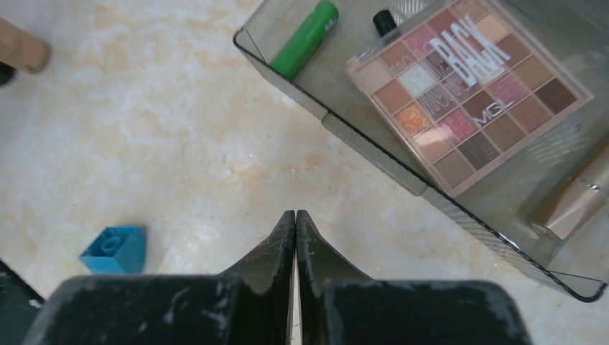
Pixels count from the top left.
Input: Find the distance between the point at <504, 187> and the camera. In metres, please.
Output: 0.196 m
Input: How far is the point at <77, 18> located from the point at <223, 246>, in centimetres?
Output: 28.3 cm
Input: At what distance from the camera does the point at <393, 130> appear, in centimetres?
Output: 18.9 cm
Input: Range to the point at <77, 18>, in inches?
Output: 12.2 in
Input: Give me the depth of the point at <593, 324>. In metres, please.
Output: 0.173 m
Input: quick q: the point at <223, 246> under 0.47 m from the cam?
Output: Yes
